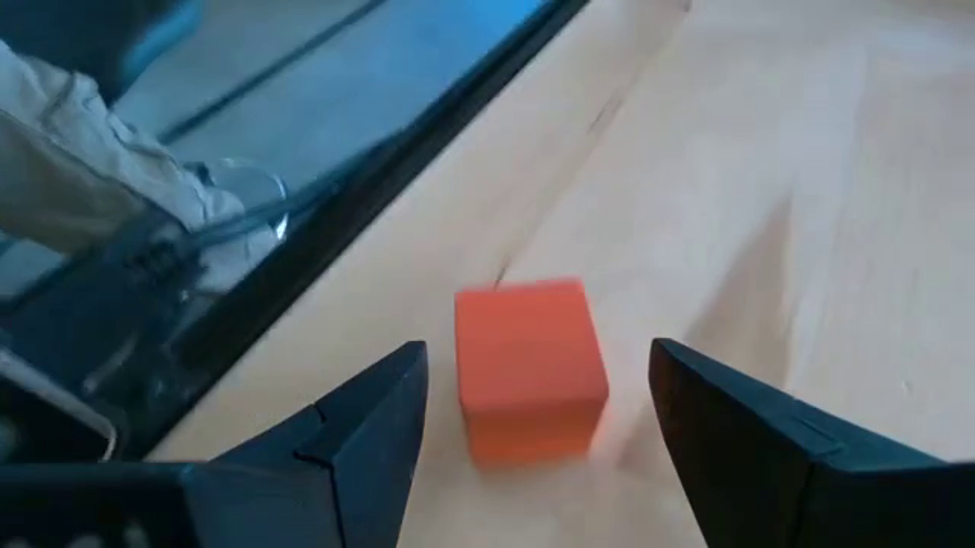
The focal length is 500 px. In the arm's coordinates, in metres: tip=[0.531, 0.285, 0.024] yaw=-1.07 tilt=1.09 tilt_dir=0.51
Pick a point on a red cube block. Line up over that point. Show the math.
Red cube block: pixel (526, 366)
Going straight down, the gripper lands at: (543, 359)
Gap right in the image ≈ -0.004 m
Gap up in the image ≈ -0.008 m
Image right, in the arm's axes = (cos(yaw), sin(yaw)) = (cos(-1.07), sin(-1.07)) = (0.480, -0.877)
Image up, in the arm's axes = (-sin(yaw), cos(yaw)) = (0.877, 0.480)
Move = gap right × image right + gap up × image up = -0.004 × (0.480, -0.877) + (-0.008) × (0.877, 0.480) = (-0.009, 0.000) m
Target = tip + move = (0.531, 0.285) + (-0.009, 0.000) = (0.522, 0.285) m
Length of the move = √((-0.009)² + 0.000²) = 0.009 m
Lined up to begin with (within 0.02 m)? 0.009 < 0.02, so yes
